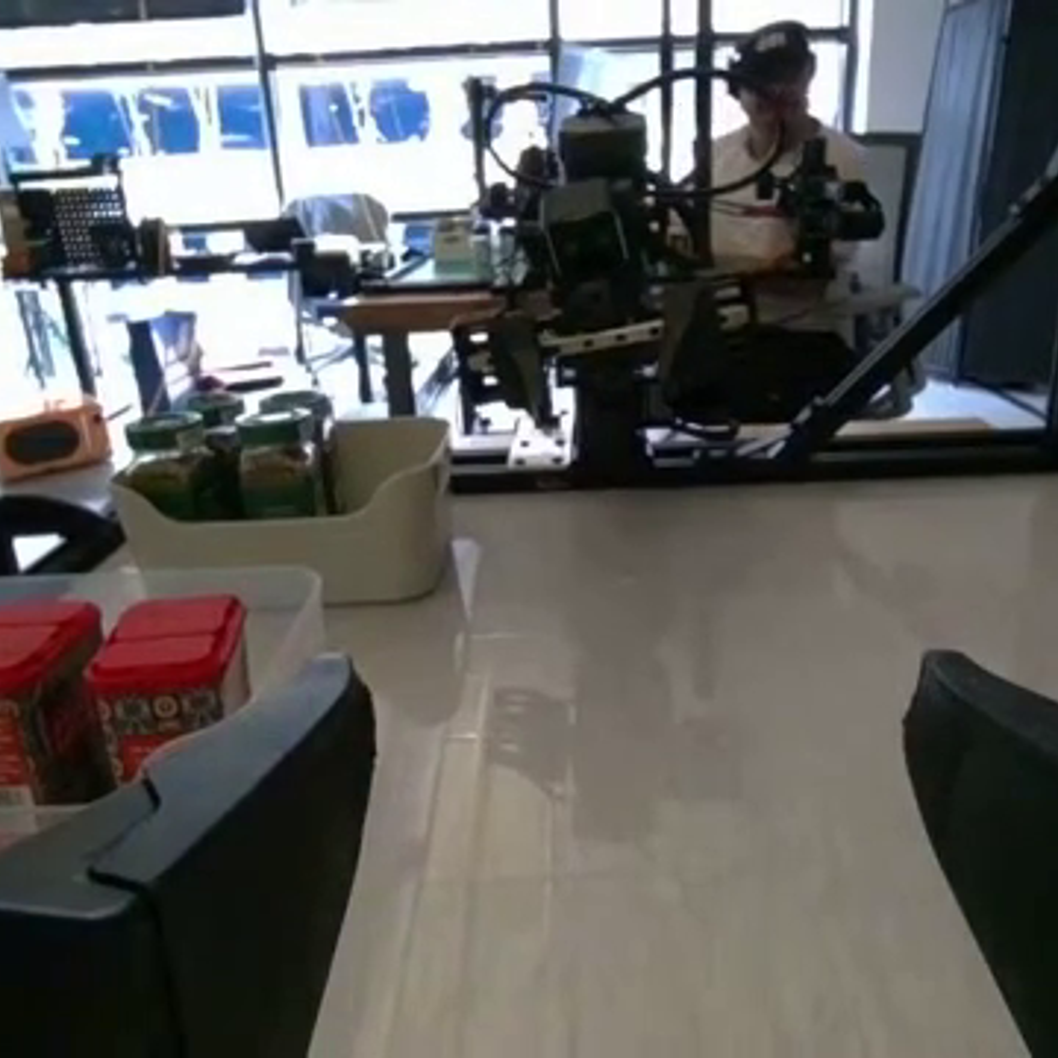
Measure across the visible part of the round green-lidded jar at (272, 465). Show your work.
Real span ≈ 4.4 cm
Edges: (241, 468), (320, 461)
Span in the image = √((320 - 241)² + (468 - 461)²) = 79 px
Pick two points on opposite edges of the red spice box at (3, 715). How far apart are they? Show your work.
Real span ≈ 6.7 cm
Edges: (0, 615), (6, 806)
Span in the image = √((6 - 0)² + (806 - 615)²) = 191 px
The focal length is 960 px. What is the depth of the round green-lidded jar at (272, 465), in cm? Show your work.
Distance = focal length × real span / span in the image = 960 × 4.4 / 79 = 53.5 cm
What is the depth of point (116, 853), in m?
0.06
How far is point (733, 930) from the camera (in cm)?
27.1
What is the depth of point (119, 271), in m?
2.31
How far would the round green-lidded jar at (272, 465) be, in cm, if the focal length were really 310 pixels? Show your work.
Distance = focal length × real span / span in the image = 310 × 4.4 / 79 = 17.3 cm
